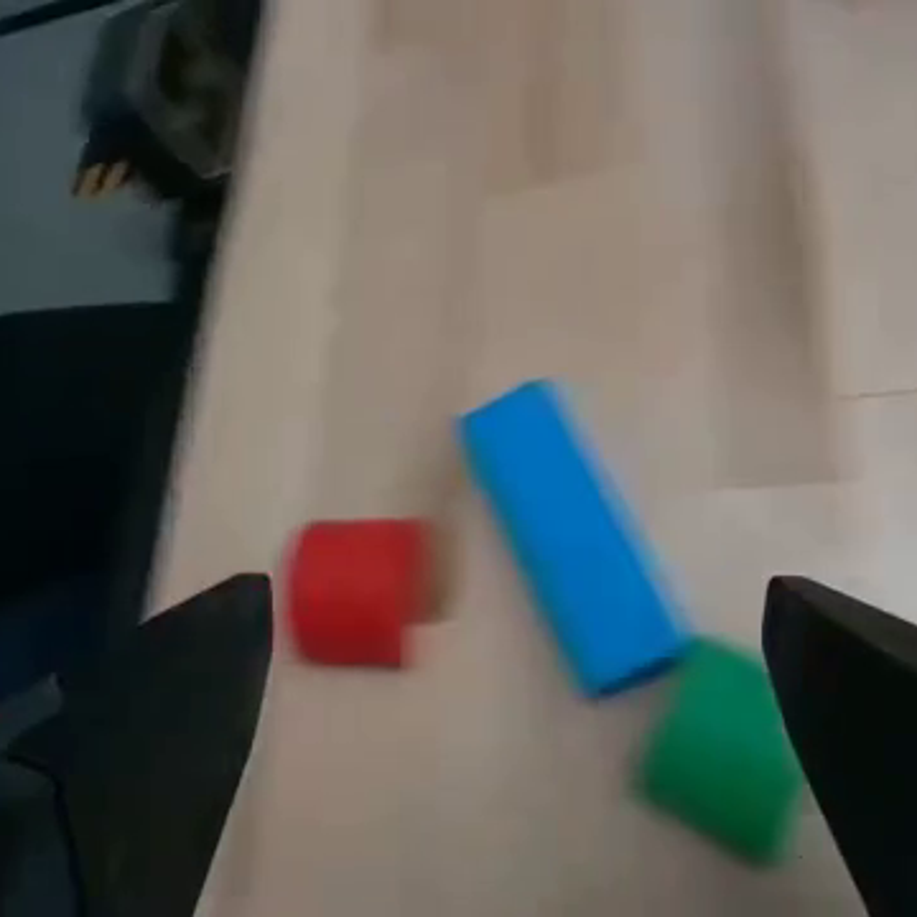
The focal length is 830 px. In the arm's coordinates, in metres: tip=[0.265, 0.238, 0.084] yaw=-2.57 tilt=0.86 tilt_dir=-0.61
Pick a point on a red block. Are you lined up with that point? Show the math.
Red block: pixel (360, 569)
Going straight down, the gripper lands at: (633, 682)
Offset right in the picture ≈ -0.060 m
Offset up in the picture ≈ 0.028 m
Picture right, in the arm's axes = (cos(yaw), sin(yaw)) = (cos(-2.57), sin(-2.57)) = (-0.841, -0.541)
Picture up, in the arm's axes = (-sin(yaw), cos(yaw)) = (0.541, -0.841)
Move = offset right * picture right + offset up * picture up = -0.060 * (-0.841, -0.541) + 0.028 * (0.541, -0.841) = (0.066, 0.009) m
Goal = tip + move = (0.265, 0.238) + (0.066, 0.009) = (0.331, 0.247) m
Length of the move = sqrt(0.066^2 + 0.009^2) = 0.067 m
Lined up (within 0.02 m)? 0.067 >= 0.02, so no
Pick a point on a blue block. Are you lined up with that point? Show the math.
Blue block: pixel (584, 559)
Going straight down, the gripper lands at: (633, 682)
Offset right in the picture ≈ -0.008 m
Offset up in the picture ≈ 0.026 m
Picture right, in the arm's axes = (cos(yaw), sin(yaw)) = (cos(-2.57), sin(-2.57)) = (-0.841, -0.541)
Picture up, in the arm's axes = (-sin(yaw), cos(yaw)) = (0.541, -0.841)
Move = offset right * picture right + offset up * picture up = -0.008 * (-0.841, -0.541) + 0.026 * (0.541, -0.841) = (0.021, -0.018) m
Goal = tip + move = (0.265, 0.238) + (0.021, -0.018) = (0.286, 0.220) m
Length of the move = sqrt(0.021^2 + (-0.018)^2) = 0.028 m
Lined up (within 0.02 m)? 0.028 >= 0.02, so no
